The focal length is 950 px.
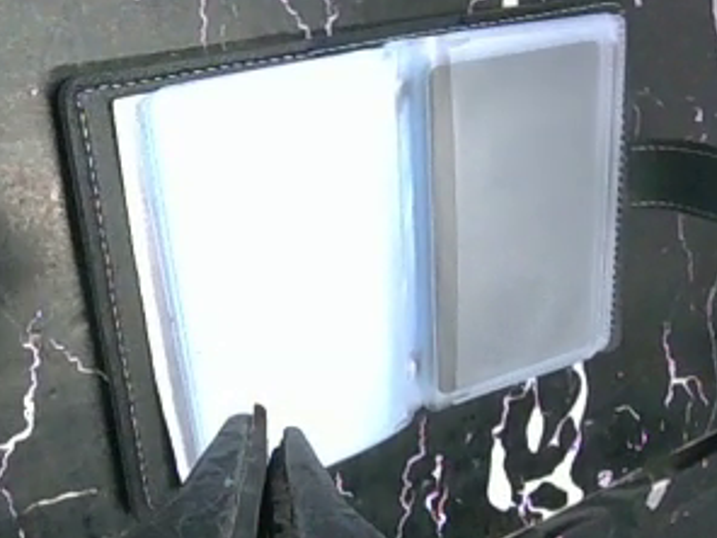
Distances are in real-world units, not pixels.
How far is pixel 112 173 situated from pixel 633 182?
0.162 meters

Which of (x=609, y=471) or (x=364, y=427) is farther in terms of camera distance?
(x=609, y=471)

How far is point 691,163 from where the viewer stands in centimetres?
27.8

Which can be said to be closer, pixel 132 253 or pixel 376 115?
pixel 132 253

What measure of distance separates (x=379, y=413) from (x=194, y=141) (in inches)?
3.38

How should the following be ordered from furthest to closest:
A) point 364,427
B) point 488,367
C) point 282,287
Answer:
point 488,367
point 364,427
point 282,287

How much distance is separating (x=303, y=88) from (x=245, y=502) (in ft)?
0.391

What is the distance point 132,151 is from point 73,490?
0.262 feet

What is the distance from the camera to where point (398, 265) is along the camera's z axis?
0.763 ft

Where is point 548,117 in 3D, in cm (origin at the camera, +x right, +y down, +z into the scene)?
(4.8, -3.8, 24.8)

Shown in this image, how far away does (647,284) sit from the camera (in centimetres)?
30.4

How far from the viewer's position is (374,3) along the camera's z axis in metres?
0.224

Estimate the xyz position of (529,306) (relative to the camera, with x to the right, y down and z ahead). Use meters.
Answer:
(0.046, 0.010, 0.262)

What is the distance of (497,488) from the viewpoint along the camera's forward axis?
29.1 cm

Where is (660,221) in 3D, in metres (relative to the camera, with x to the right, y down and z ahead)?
(0.092, -0.014, 0.300)

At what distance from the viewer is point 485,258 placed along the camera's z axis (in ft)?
0.813

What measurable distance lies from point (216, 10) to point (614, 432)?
19.3cm

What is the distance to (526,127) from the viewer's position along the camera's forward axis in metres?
0.245

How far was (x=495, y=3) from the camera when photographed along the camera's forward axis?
243 mm

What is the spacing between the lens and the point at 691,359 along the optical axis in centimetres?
32.8

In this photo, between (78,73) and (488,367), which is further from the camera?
(488,367)

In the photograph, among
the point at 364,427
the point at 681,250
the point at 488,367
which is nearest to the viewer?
the point at 364,427

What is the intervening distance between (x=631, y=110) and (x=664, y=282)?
61mm
